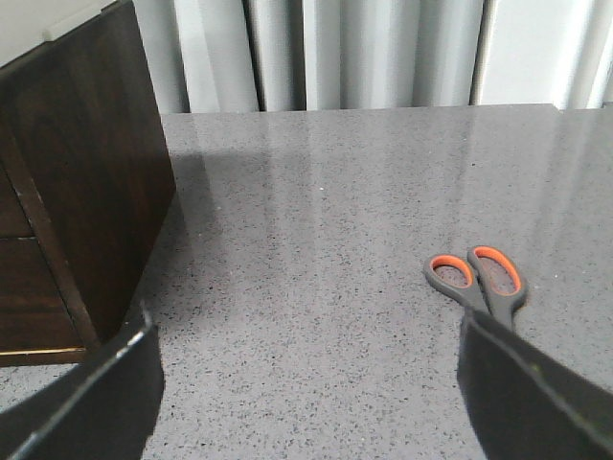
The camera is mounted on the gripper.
* **object width the scissors near (x=494, y=302):** 7.9 cm
